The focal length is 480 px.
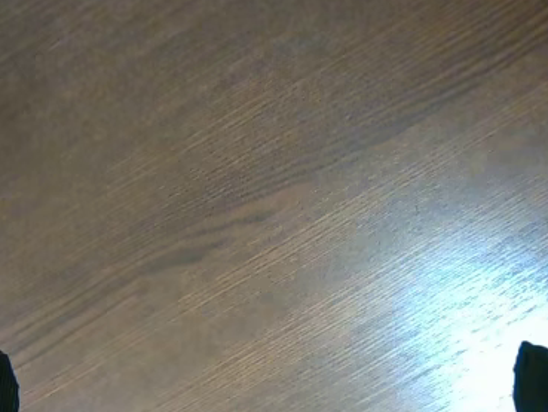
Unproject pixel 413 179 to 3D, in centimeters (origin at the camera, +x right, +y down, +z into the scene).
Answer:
(9.4, -1.8, 33.1)

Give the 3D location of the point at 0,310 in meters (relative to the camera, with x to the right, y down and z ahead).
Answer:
(-0.186, 0.071, 0.316)

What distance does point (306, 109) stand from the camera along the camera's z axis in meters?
0.323

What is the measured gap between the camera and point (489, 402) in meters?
0.345

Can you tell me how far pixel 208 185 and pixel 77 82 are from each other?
110mm

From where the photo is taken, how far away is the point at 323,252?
0.330 m

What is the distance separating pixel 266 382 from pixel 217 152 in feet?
0.529

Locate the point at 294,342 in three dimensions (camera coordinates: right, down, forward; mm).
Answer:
(14, 94, 332)

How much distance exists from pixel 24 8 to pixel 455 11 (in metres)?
0.286

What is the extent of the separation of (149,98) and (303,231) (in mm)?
136

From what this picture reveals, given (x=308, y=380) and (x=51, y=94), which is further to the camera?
(x=308, y=380)

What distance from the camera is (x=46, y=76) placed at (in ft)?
1.014

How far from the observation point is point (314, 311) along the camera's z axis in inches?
13.06

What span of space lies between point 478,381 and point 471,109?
0.188m

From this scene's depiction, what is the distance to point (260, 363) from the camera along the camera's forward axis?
0.331m

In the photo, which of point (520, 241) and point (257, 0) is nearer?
point (257, 0)

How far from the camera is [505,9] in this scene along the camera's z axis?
1.079ft

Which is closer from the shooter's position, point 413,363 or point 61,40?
point 61,40

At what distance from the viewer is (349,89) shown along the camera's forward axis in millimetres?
324

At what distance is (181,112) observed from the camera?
0.317 m

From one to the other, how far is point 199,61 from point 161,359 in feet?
0.664
